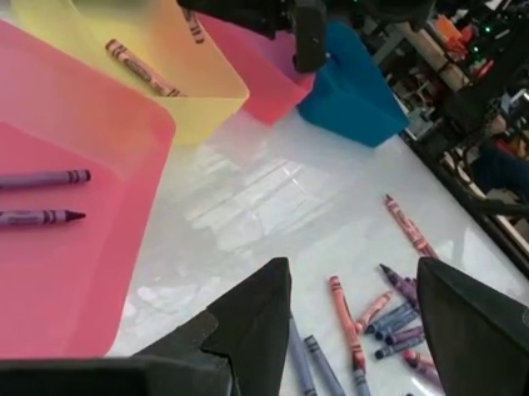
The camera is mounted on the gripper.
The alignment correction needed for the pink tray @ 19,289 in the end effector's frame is 17 cm to the left and 6 cm down.
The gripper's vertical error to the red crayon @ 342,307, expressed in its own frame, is 16 cm down.
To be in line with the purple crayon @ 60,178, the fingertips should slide 18 cm to the left.
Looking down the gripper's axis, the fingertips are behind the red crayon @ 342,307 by 23 cm.
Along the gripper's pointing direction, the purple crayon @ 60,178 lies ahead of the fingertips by 16 cm.
